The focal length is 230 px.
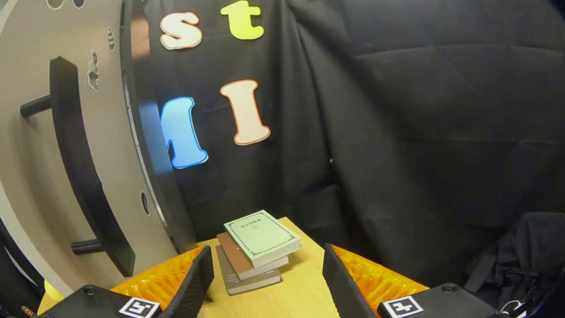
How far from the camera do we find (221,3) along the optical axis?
81.1 cm

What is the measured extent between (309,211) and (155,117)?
81.3 cm

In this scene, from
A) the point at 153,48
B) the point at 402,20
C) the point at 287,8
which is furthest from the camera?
the point at 287,8

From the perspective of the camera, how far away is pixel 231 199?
0.926m

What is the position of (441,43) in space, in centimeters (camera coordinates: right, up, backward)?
(54.8, 43.3, -52.8)

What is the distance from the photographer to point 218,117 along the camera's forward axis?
868mm

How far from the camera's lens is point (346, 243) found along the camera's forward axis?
107.1 centimetres

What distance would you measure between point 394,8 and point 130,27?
2.777ft

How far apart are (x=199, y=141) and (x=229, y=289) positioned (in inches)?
24.39

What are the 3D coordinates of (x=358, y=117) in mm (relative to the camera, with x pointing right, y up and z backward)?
(307, 186, -858)

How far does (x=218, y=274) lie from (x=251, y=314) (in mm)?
207

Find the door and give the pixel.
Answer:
(24, 145)

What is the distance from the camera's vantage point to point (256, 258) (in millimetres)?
594

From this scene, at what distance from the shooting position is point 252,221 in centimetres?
78.0

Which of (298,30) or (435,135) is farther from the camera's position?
(298,30)

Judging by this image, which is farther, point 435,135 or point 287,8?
point 287,8

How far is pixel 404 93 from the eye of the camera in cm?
69.1

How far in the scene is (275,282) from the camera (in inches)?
24.45
